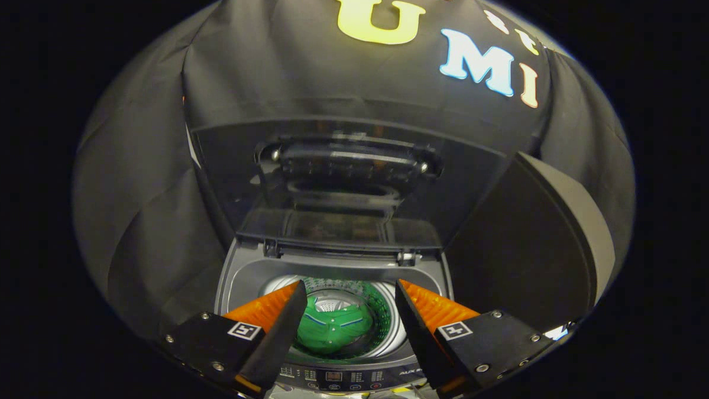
Input: is the spot at (271,71) nearer to camera compared to the spot at (423,262)
Options: Yes | No
Output: No
Input: How far off is the washing machine at (238,281) from whoever took this picture?
Options: 18.4 cm | 26.4 cm | 37.9 cm | 54.4 cm
Output: 26.4 cm
Input: So how far away from us is the spot at (284,111) in this picture?
Options: 112.3 cm | 24.3 cm | 11.3 cm | 52.2 cm
Output: 52.2 cm
Input: how far away is the spot at (248,275) from the camera in this shot
Options: 12.9 cm | 28.3 cm
Output: 28.3 cm
Input: What depth does the camera see the spot at (332,75) at?
Options: 25.4 cm | 48.2 cm
Output: 48.2 cm
